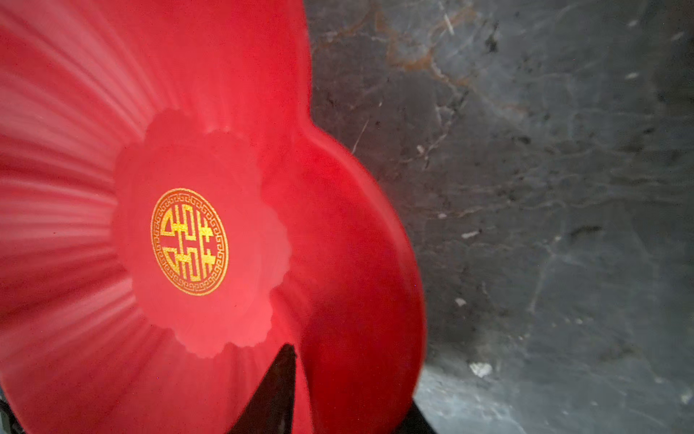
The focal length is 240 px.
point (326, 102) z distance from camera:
10 cm
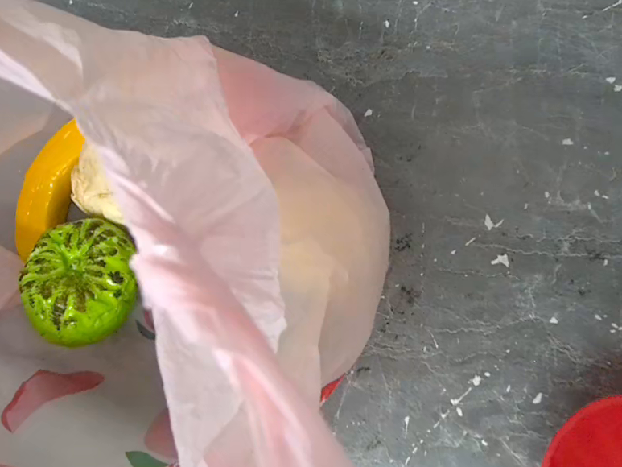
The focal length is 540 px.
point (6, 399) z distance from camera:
32 cm
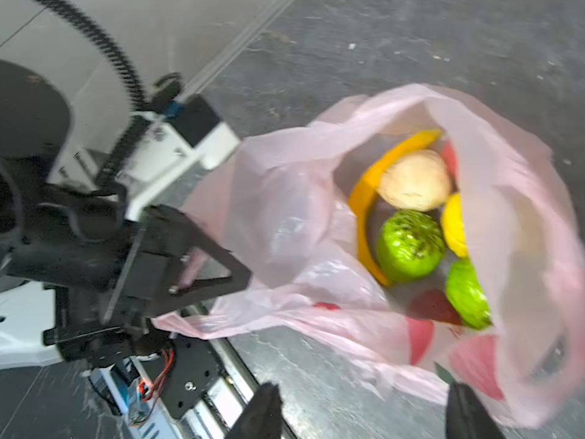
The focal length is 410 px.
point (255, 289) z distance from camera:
37 cm
